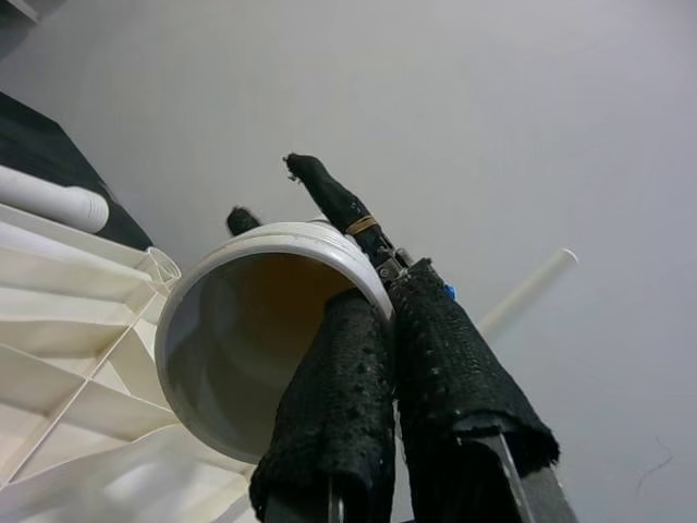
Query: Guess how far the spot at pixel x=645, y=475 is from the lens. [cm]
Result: ~63 cm
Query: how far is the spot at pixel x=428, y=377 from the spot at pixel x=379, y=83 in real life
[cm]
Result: ~69 cm
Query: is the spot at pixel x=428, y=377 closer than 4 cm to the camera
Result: no
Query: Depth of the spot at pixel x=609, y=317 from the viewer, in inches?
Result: ~25 in
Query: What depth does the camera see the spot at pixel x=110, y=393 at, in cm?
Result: ~28 cm
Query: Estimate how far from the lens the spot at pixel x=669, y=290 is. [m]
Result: ~0.64 m
